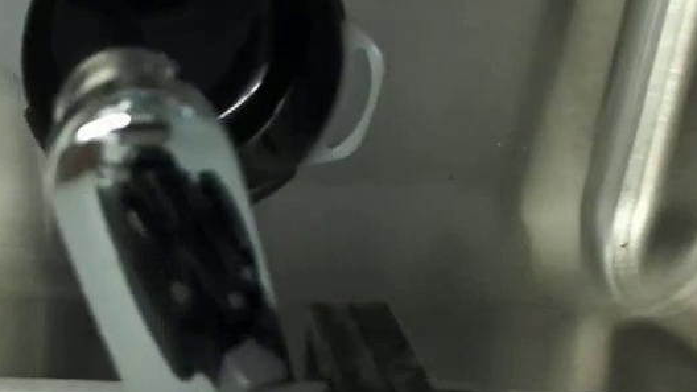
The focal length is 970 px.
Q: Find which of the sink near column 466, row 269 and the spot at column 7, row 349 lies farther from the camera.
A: The sink near column 466, row 269 is farther.
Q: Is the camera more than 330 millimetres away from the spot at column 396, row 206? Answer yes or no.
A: yes
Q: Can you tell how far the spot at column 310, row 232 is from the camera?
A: Maybe 462 millimetres.
